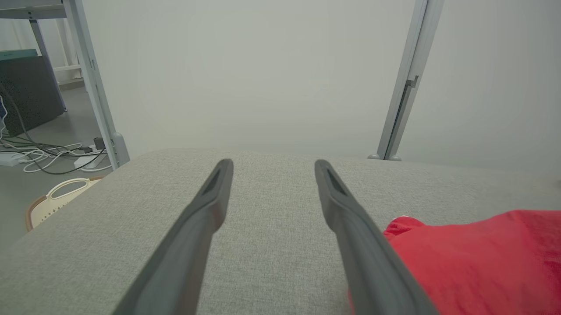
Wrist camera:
Point (292,140) is at a depth of 30.2 inches.
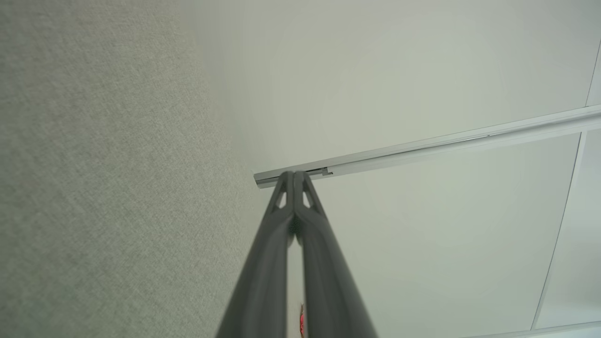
Point (534,289) is at a depth of 33.4 inches.
